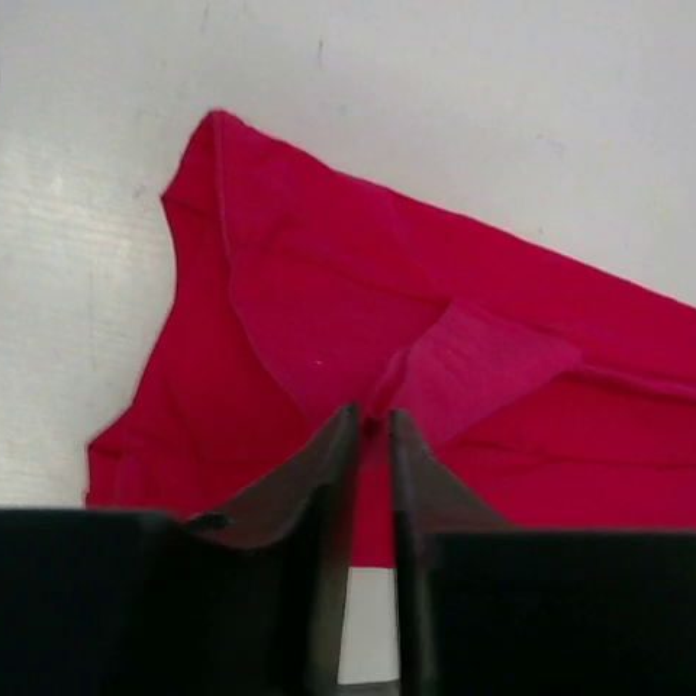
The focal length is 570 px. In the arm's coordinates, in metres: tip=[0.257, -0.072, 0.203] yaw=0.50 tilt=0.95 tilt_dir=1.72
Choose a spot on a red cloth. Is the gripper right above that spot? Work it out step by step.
Red cloth: pixel (590, 402)
Where the gripper would land: (242, 378)
Error right in the image ≈ 0.259 m
Error up in the image ≈ -0.022 m
Image right, in the arm's axes = (cos(yaw), sin(yaw)) = (cos(0.50), sin(0.50)) = (0.878, 0.479)
Image up, in the arm's axes = (-sin(yaw), cos(yaw)) = (-0.479, 0.878)
Move = error right × image right + error up × image up = 0.259 × (0.878, 0.479) + (-0.022) × (-0.479, 0.878) = (0.238, 0.105) m
Target = tip + move = (0.257, -0.072) + (0.238, 0.105) = (0.495, 0.033) m
Length of the move = √(0.238² + 0.105²) = 0.260 m
Lined up (within 0.02 m)? 0.260 ≥ 0.02, so no
